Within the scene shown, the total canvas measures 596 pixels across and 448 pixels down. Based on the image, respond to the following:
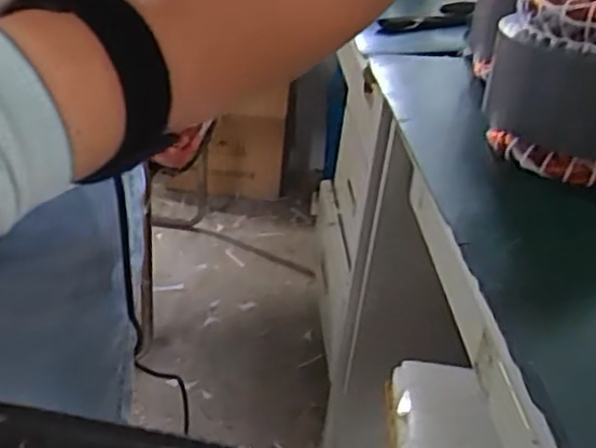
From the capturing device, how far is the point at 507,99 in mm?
604

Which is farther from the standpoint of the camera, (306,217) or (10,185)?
(306,217)

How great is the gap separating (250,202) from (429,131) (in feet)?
4.04

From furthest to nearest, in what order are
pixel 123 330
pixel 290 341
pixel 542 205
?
pixel 290 341
pixel 542 205
pixel 123 330

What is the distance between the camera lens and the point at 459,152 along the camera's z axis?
31.53 inches

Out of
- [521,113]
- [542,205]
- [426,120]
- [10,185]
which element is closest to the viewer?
[10,185]

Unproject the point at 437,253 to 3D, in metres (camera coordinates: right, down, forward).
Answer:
(0.140, 0.030, 0.745)

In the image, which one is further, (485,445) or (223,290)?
(223,290)

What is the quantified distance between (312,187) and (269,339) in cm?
70.7

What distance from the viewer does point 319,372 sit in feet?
4.76

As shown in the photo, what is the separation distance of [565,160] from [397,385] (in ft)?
1.05

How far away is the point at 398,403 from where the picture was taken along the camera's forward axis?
75.2 centimetres

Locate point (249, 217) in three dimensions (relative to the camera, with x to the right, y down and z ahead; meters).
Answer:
(-0.145, -0.019, 2.028)

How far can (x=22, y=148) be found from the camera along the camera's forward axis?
0.631 ft

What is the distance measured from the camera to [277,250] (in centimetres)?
198.9

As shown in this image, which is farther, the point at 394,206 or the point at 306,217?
the point at 306,217

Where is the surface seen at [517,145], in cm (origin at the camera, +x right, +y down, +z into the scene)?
(17.5, -6.4, 59.6)

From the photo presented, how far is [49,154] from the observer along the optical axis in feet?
0.66

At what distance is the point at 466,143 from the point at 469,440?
325 millimetres

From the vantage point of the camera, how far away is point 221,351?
4.949 ft

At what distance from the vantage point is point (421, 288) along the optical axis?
30.75 inches

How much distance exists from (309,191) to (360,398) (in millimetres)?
1201

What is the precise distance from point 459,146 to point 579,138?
22.5 cm
